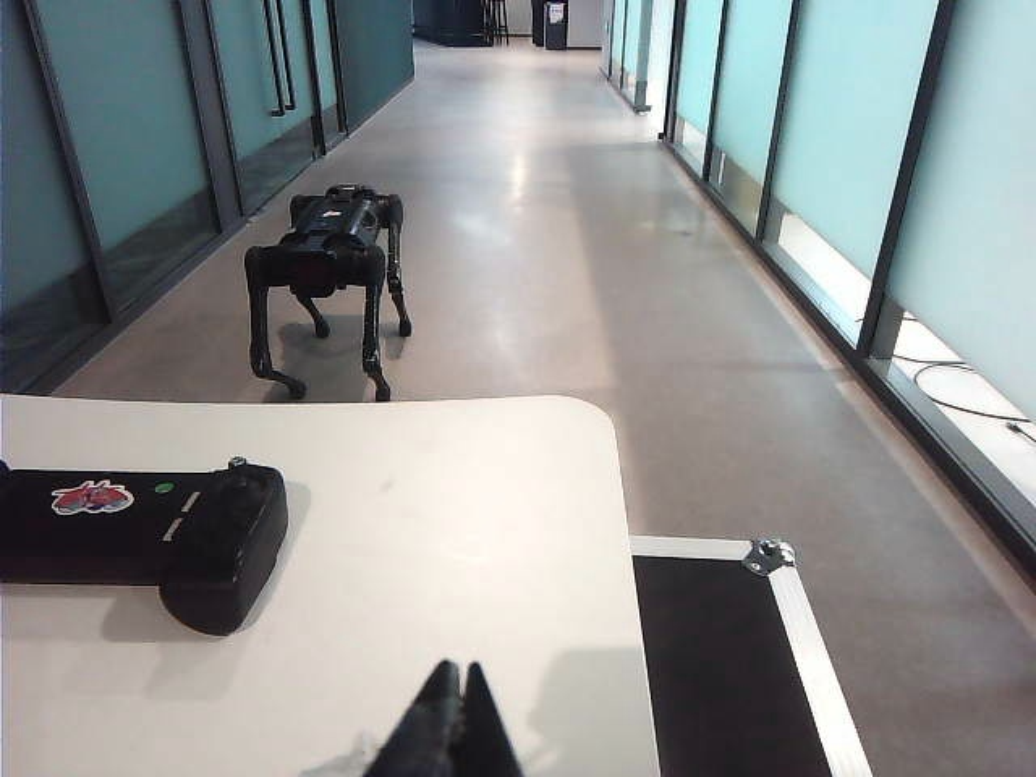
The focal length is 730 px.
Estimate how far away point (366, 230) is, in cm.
194.3
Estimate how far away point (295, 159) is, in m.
4.222
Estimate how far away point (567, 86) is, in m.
6.638
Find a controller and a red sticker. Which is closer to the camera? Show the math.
Controller: at (199, 534), depth ≈ 38.7 cm
Red sticker: at (91, 497), depth ≈ 43.1 cm
Compare the depths: 38.7 < 43.1
Closer: controller
